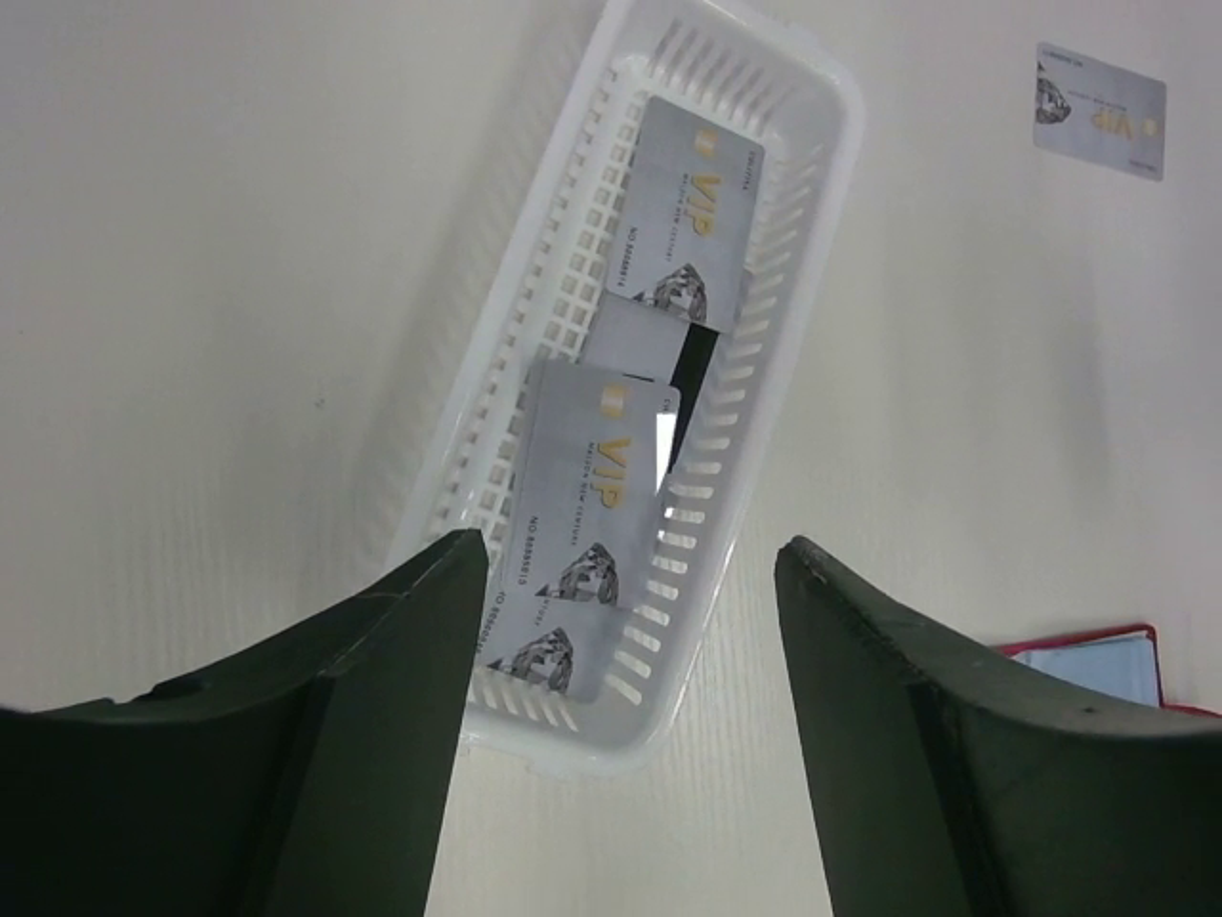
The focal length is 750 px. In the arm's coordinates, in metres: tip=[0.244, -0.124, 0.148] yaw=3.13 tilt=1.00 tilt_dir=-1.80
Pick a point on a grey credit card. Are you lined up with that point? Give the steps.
Grey credit card: at (1100, 113)
Where the gripper would land if it went straight down: (517, 546)
Error right in the image ≈ 0.293 m
Error up in the image ≈ 0.214 m
Image right, in the arm's axes = (cos(yaw), sin(yaw)) = (cos(3.13), sin(3.13)) = (-1.000, 0.012)
Image up, in the arm's axes = (-sin(yaw), cos(yaw)) = (-0.012, -1.000)
Move = error right × image right + error up × image up = 0.293 × (-1.000, 0.012) + 0.214 × (-0.012, -1.000) = (-0.296, -0.210) m
New position = tip + move = (0.244, -0.124) + (-0.296, -0.210) = (-0.052, -0.334) m
Length of the move = √((-0.296)² + (-0.210)²) = 0.363 m
Lined up (within 0.02 m)? 0.363 ≥ 0.02, so no
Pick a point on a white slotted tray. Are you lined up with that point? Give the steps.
White slotted tray: at (718, 58)
Where the gripper would land if it went straight down: (517, 546)
Error right in the image ≈ 0.074 m
Error up in the image ≈ 0.189 m
Image right, in the arm's axes = (cos(yaw), sin(yaw)) = (cos(3.13), sin(3.13)) = (-1.000, 0.012)
Image up, in the arm's axes = (-sin(yaw), cos(yaw)) = (-0.012, -1.000)
Move = error right × image right + error up × image up = 0.074 × (-1.000, 0.012) + 0.189 × (-0.012, -1.000) = (-0.076, -0.188) m
New position = tip + move = (0.244, -0.124) + (-0.076, -0.188) = (0.168, -0.312) m
Length of the move = √((-0.076)² + (-0.188)²) = 0.203 m
Lined up (within 0.02 m)? 0.203 ≥ 0.02, so no
